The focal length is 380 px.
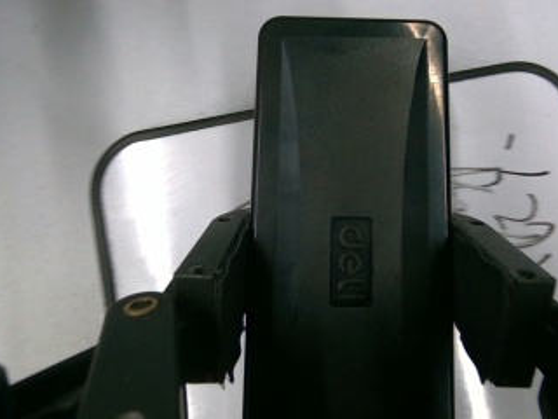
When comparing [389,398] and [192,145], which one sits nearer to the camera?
[389,398]

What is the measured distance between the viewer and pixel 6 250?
127mm

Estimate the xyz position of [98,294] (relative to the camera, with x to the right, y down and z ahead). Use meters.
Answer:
(-0.057, 0.027, 0.124)

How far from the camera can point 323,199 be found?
81 mm

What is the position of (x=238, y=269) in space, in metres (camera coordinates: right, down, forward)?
(-0.008, 0.012, 0.076)

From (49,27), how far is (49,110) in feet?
0.10

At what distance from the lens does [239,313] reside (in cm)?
7.8

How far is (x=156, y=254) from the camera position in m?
0.12

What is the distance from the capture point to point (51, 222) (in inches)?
5.03

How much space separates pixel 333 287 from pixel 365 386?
21 millimetres

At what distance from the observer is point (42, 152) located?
13.1 centimetres

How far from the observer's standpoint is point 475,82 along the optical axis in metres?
0.12

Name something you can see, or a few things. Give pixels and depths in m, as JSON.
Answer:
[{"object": "black rectangular case", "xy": [351, 199], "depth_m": 0.080}]

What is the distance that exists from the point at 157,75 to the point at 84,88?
0.98 inches

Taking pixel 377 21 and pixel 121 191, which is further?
pixel 121 191

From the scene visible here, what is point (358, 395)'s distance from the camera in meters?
0.08

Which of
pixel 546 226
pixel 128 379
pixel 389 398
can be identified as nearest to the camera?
pixel 128 379

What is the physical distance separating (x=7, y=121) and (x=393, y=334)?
0.454 ft
